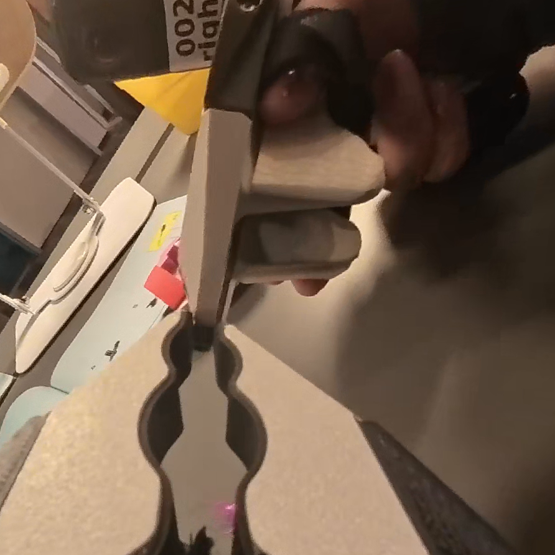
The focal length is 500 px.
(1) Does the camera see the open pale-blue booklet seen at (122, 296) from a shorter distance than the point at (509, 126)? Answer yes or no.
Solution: no
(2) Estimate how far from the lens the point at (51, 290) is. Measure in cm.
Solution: 54.8
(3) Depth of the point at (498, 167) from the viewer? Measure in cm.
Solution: 23.1
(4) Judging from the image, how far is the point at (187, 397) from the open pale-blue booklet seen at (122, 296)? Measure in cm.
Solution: 17.2
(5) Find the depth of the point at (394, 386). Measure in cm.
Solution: 19.1
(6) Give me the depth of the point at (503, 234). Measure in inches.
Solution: 8.1
